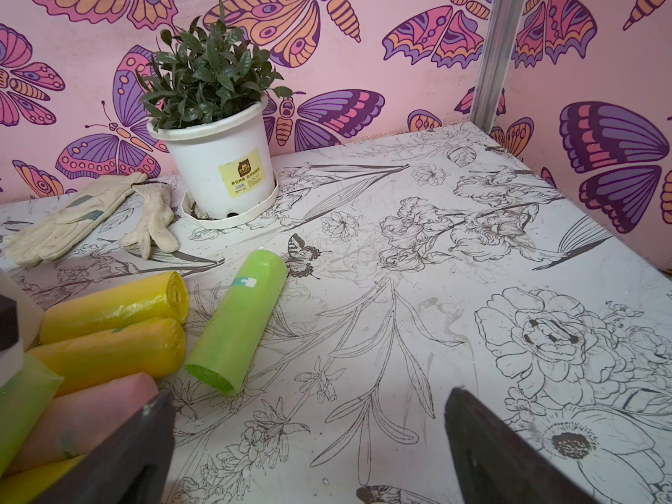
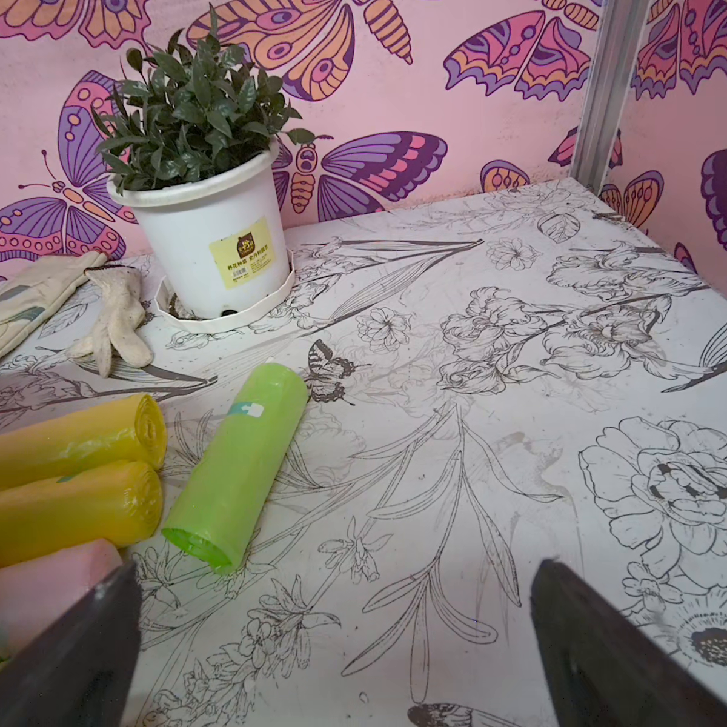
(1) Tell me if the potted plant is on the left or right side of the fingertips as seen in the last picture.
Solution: left
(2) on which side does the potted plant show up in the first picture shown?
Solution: left
